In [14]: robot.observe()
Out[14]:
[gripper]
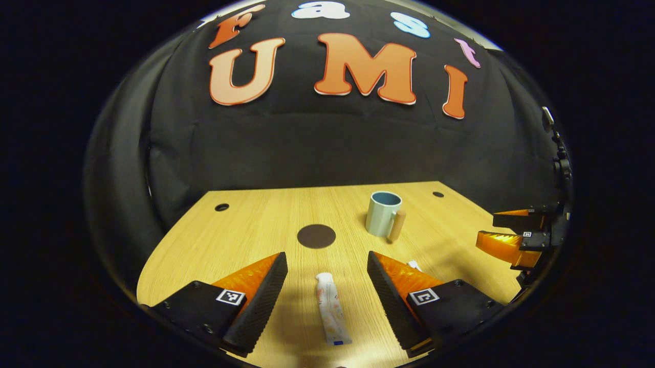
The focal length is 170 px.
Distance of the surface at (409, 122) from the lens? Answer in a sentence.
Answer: The camera sees the surface at (409, 122) at a depth of 516 millimetres.
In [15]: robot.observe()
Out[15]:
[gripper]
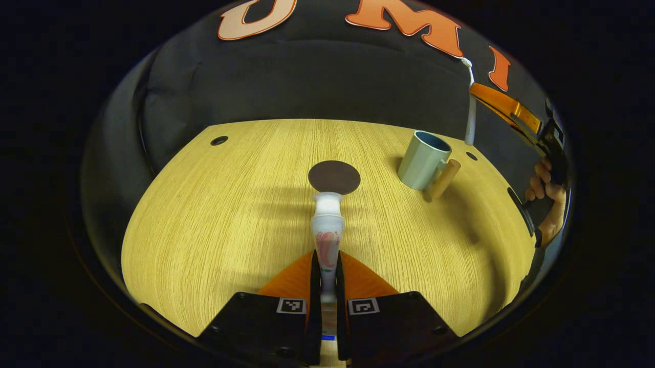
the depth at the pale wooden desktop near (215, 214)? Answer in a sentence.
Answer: Relative to the camera, the pale wooden desktop near (215, 214) sits at a depth of 225 millimetres.
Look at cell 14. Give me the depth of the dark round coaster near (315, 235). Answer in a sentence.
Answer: Along the camera's viewing axis, the dark round coaster near (315, 235) is 365 millimetres out.
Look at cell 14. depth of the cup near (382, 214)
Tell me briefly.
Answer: The cup near (382, 214) is at a depth of 330 millimetres.
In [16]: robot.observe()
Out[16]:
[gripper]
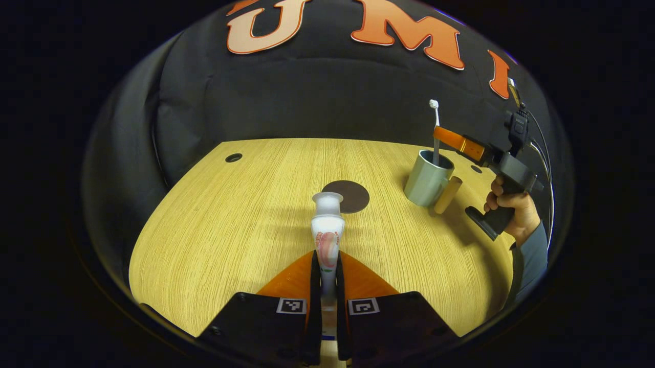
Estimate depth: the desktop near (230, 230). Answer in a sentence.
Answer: From where the picture was taken, the desktop near (230, 230) is about 290 millimetres away.
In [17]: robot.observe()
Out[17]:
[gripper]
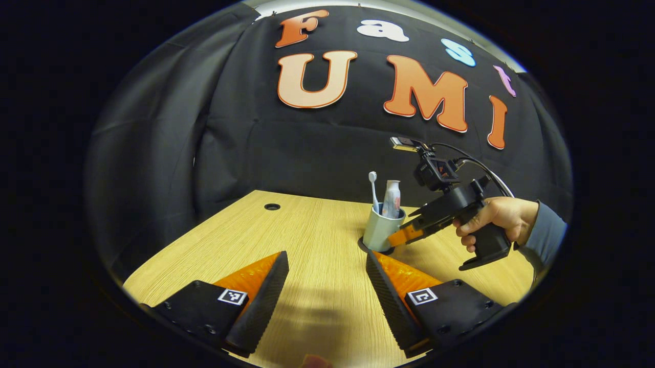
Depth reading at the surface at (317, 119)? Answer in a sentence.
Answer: From the lens, the surface at (317, 119) is about 549 millimetres away.
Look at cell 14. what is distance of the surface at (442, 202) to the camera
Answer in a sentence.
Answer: Seen from the camera, the surface at (442, 202) lies at a depth of 509 millimetres.
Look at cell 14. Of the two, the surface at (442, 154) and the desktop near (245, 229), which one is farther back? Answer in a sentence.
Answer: Out of the surface at (442, 154) and the desktop near (245, 229), the one further from the camera is the surface at (442, 154).
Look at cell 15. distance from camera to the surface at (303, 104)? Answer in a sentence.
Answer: The image puts the surface at (303, 104) at a depth of 493 millimetres.
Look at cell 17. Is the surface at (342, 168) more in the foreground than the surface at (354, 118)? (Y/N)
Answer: N
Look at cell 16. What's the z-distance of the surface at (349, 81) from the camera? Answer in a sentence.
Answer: The image puts the surface at (349, 81) at a depth of 473 millimetres.
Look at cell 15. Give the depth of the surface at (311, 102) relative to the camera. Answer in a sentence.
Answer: The estimated depth of the surface at (311, 102) from the camera is 492 millimetres.
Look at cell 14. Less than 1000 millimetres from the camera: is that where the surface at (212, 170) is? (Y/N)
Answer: Y
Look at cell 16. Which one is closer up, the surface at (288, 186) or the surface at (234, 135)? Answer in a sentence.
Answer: From the camera's viewpoint, the closer of the surface at (288, 186) and the surface at (234, 135) is the surface at (288, 186).
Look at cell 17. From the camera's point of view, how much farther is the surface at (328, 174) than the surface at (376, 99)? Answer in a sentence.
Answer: Along the depth axis, the surface at (328, 174) lies beyond the surface at (376, 99) by 146 millimetres.
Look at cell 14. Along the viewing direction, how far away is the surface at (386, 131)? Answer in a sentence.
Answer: The image puts the surface at (386, 131) at a depth of 530 millimetres.
